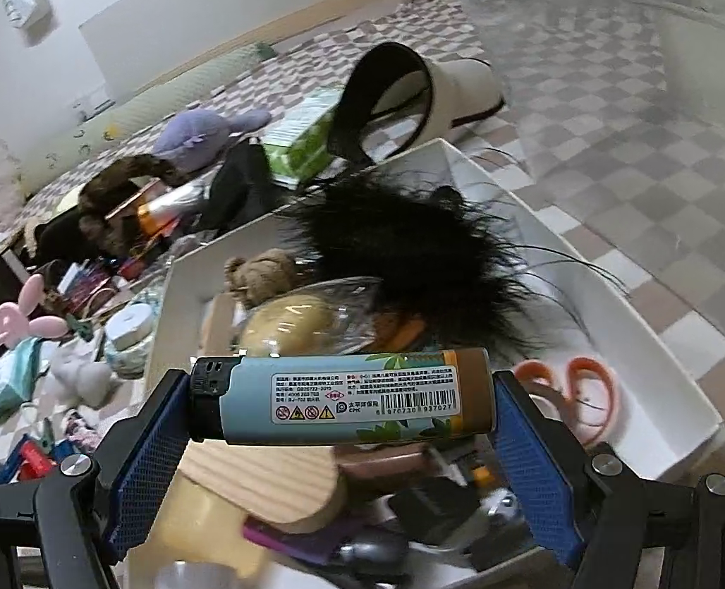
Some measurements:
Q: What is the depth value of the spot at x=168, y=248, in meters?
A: The depth is 0.430 meters.
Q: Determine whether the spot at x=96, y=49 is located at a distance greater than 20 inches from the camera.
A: yes
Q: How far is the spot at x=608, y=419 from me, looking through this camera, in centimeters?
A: Close to 17.6 centimeters.
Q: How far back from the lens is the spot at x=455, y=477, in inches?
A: Maybe 7.4 inches.
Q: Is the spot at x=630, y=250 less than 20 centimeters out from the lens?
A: no
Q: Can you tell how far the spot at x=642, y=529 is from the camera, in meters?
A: It's 0.055 meters away.
